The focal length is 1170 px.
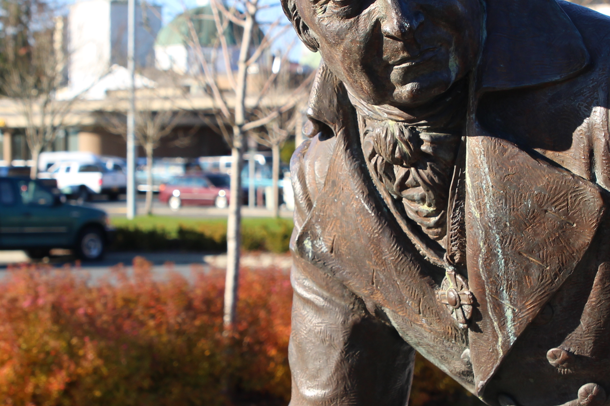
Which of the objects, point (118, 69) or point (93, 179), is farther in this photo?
point (118, 69)

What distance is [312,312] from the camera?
2081 mm

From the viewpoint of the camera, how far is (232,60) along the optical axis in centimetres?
1770

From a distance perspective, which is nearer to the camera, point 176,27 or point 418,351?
point 418,351

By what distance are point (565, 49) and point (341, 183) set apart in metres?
0.44

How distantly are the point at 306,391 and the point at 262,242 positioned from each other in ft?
62.8

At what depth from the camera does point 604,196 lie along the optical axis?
5.54 ft

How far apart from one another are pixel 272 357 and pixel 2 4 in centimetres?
3547

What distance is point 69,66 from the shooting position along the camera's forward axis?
37567mm

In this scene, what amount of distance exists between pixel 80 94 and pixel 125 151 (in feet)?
94.6

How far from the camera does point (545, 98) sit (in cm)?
172

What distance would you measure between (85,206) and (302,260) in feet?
63.9

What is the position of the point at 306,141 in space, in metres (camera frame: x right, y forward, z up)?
(0.00, 2.14, 0.11)

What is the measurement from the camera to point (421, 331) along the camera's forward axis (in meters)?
1.95

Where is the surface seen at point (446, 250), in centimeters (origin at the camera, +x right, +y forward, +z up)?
(23, 187, -8)

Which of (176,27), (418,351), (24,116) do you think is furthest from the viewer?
(24,116)

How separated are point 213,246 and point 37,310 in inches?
625

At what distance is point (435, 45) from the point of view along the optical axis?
1663 mm

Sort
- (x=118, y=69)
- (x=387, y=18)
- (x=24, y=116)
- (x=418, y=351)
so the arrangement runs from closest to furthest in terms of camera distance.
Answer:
(x=387, y=18), (x=418, y=351), (x=24, y=116), (x=118, y=69)

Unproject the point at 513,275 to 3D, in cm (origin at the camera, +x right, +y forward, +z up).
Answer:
(32, 177, -11)

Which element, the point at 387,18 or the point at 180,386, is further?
the point at 180,386

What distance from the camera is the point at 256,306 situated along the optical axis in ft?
29.2

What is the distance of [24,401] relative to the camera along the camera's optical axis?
261 inches
